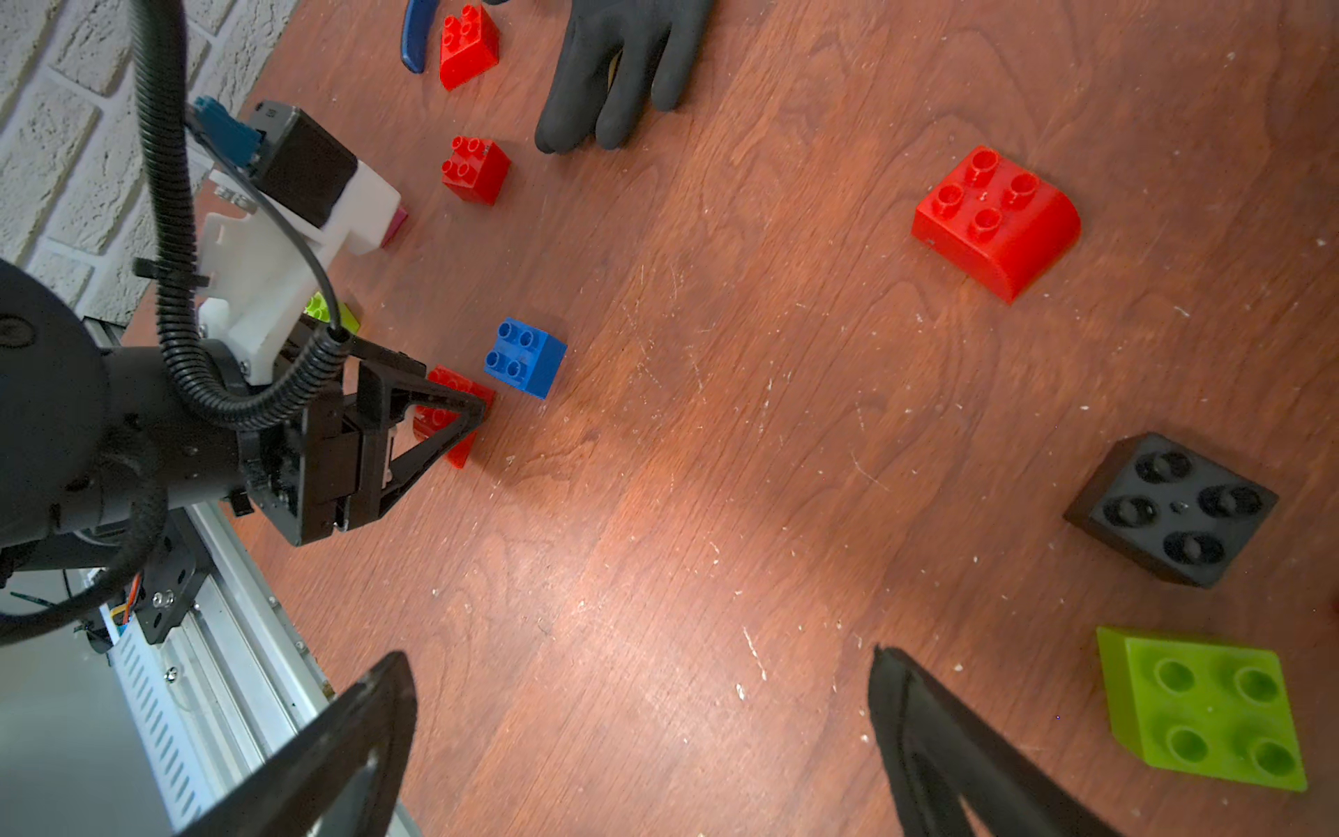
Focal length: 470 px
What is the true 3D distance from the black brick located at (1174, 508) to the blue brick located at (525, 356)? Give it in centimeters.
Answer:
25.2 centimeters
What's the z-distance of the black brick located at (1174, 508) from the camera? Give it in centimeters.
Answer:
Maybe 14.0 centimeters.
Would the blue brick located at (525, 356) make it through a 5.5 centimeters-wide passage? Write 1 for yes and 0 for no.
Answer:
1
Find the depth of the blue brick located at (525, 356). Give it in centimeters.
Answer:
About 24.8 centimeters.
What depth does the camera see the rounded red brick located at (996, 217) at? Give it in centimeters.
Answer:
Depth: 17.3 centimeters.
